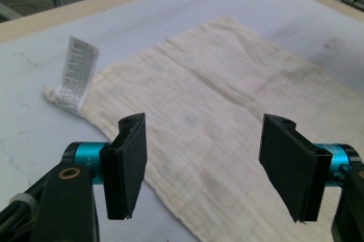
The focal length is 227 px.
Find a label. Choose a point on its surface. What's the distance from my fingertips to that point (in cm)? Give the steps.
Where the fingertips would meet: at (201, 134), depth ≈ 11.4 cm
Label: at (77, 73), depth ≈ 23.6 cm
Forward = object depth − fingertip depth = 23.6 − 11.4 = 12.2 cm
Right of the fingertips ≈ -12.0 cm
Down from the fingertips ≈ -5.6 cm
Straight-line distance = √(forward² + right² + down²) = √(12.2² + (-12.0)² + (-5.6)²) = 18.0 cm
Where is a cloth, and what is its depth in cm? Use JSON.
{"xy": [221, 92], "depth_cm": 27.9}
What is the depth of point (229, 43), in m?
0.346
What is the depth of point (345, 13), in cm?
47.5
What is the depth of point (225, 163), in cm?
22.0
